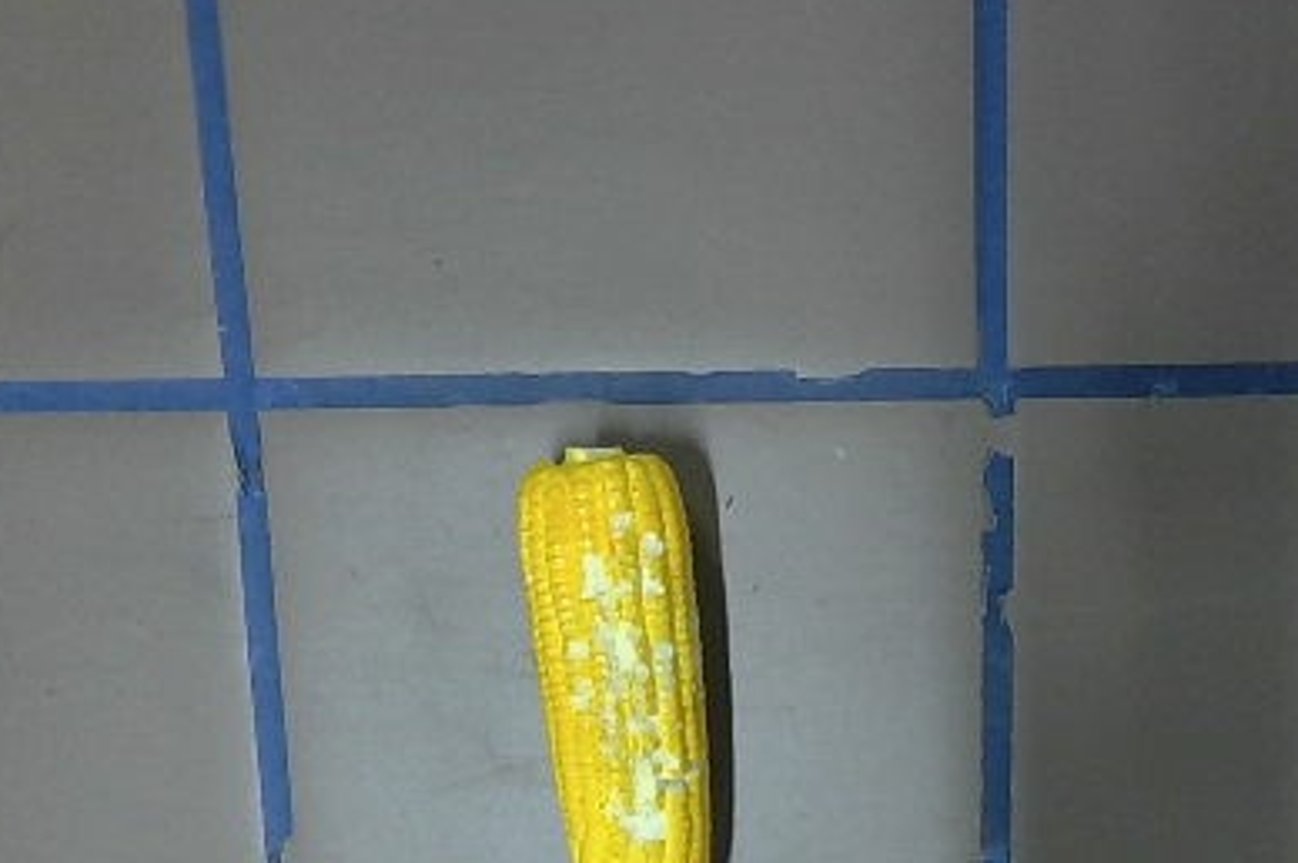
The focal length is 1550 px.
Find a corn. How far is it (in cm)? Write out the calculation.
Location: (603, 533)
Opposite edges: (549, 741), (705, 724)
Size in the image = √((705 - 549)² + (741 - 724)²) = 157 px
Physical size ≈ 4.7 cm
Distance from the camera = focal length · physical size / size in the image = 1550 · 4.7 / 157 = 46.4 cm
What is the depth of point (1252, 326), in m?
0.479
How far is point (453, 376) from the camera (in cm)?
48.5
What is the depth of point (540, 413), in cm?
48.7
